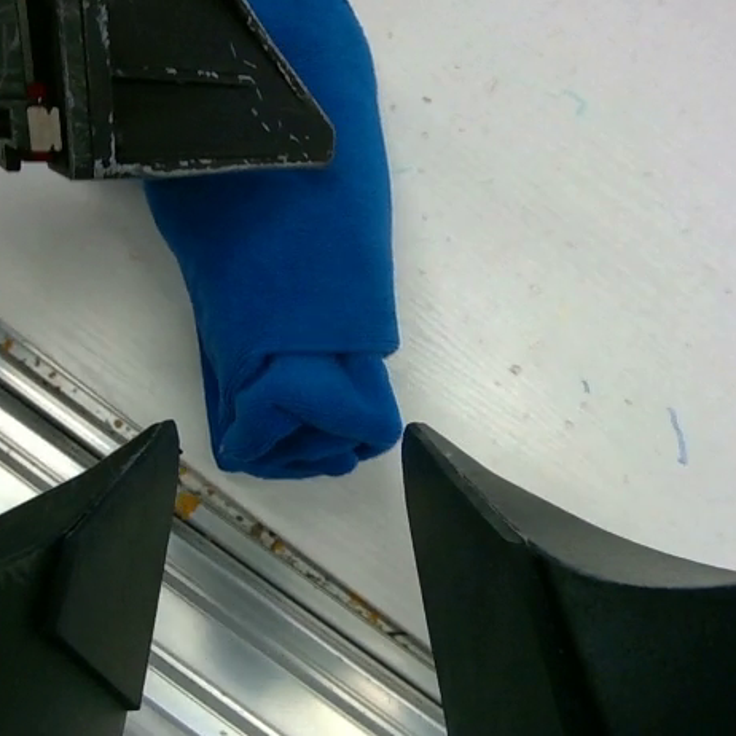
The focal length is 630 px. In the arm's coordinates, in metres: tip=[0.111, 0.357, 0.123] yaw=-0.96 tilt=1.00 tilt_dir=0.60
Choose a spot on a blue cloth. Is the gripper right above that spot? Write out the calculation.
Blue cloth: at (284, 250)
Spot straight below the gripper: (288, 440)
Gap right in the image ~ -0.001 m
Gap up in the image ~ 0.059 m
Image right, in the arm's axes = (cos(yaw), sin(yaw)) = (cos(-0.96), sin(-0.96)) = (0.574, -0.819)
Image up, in the arm's axes = (-sin(yaw), cos(yaw)) = (0.819, 0.574)
Move = gap right * image right + gap up * image up = -0.001 * (0.574, -0.819) + 0.059 * (0.819, 0.574) = (0.048, 0.035) m
Goal = tip + move = (0.111, 0.357) + (0.048, 0.035) = (0.159, 0.392) m
Length of the move = sqrt(0.048**2 + 0.035**2) = 0.059 m
Lined up (within 0.02 m)? 0.059 >= 0.02, so no
